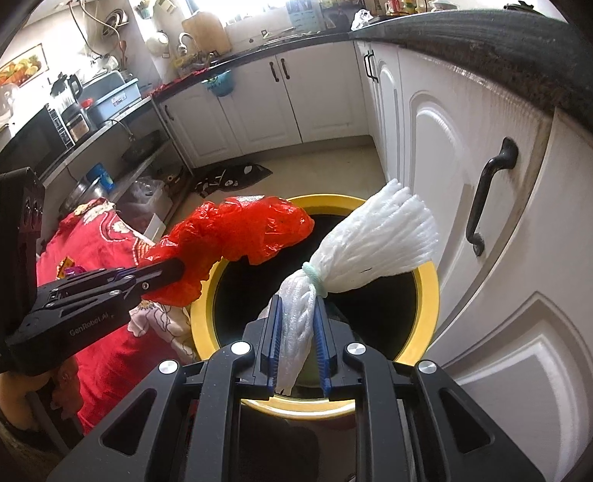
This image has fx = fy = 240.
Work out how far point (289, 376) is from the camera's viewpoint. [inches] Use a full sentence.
From the lens, point (289, 376) is about 4.1 in away.
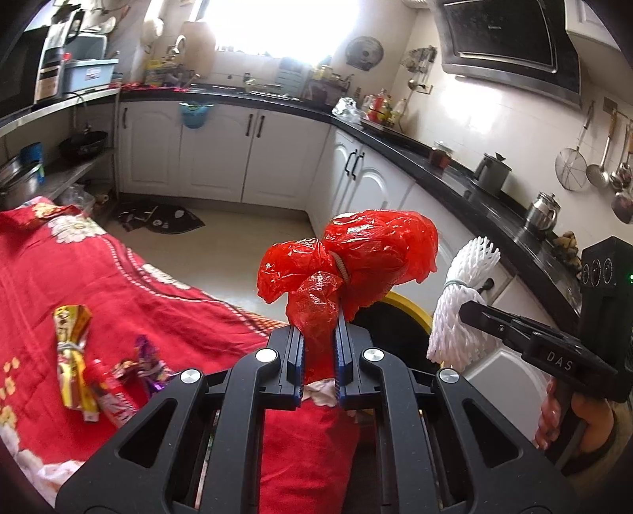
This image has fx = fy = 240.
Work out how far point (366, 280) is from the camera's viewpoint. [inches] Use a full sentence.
From the lens, point (366, 280) is about 4.6 in away.
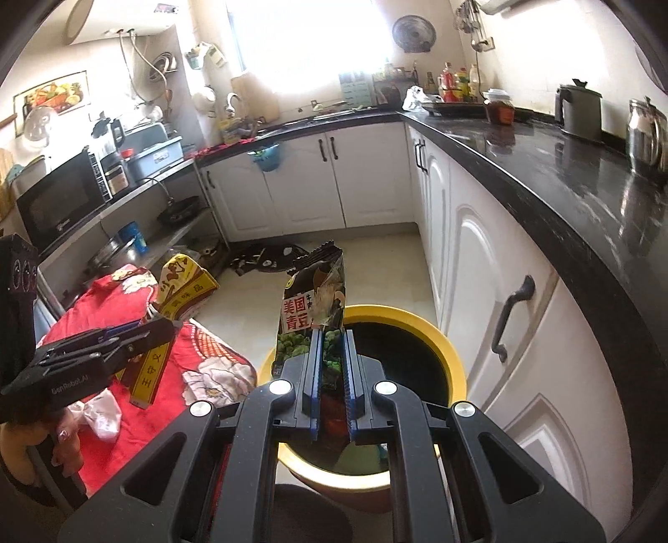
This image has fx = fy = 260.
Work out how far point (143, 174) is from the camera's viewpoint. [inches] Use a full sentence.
From the lens, point (143, 174) is about 40.6 in away.
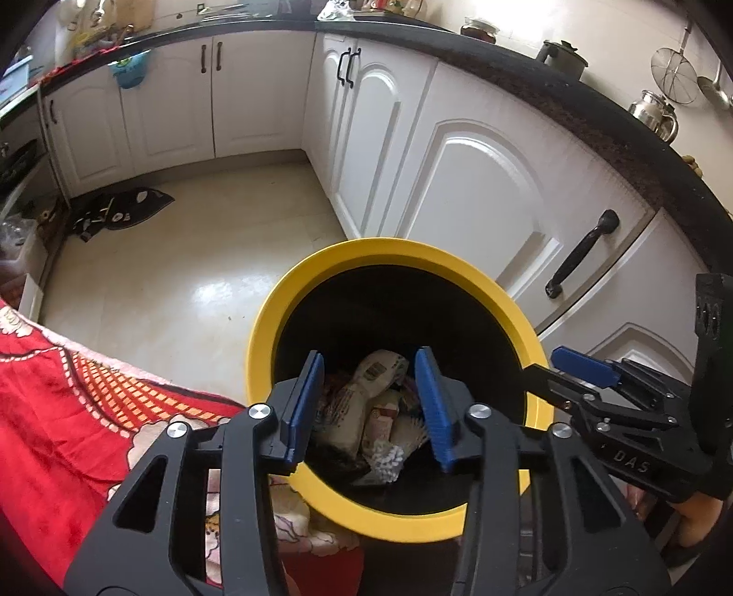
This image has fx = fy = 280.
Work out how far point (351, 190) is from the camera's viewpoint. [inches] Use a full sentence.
From the lens, point (351, 190) is about 30.7 in away.
